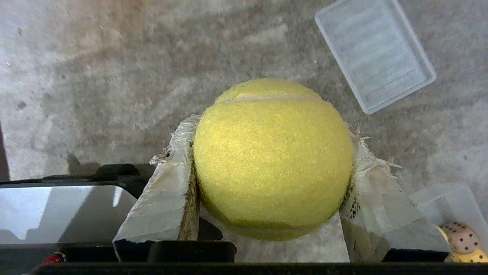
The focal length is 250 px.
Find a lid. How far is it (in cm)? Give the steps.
Position in the image: (376, 53)
Endpoints: (339, 65), (412, 27)
Apparent size = √((412 - 339)² + (65 - 27)²) = 82 px
Physical size ≈ 18.6 cm
Depth = focal length × physical size / apparent size = 250 × 18.6 / 82 = 56.7 cm
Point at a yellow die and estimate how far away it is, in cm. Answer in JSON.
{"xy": [472, 256], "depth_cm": 51.6}
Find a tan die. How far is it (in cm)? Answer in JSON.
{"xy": [461, 237], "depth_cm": 52.2}
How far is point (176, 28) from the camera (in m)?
0.608
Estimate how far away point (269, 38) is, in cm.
59.2
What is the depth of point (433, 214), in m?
0.573
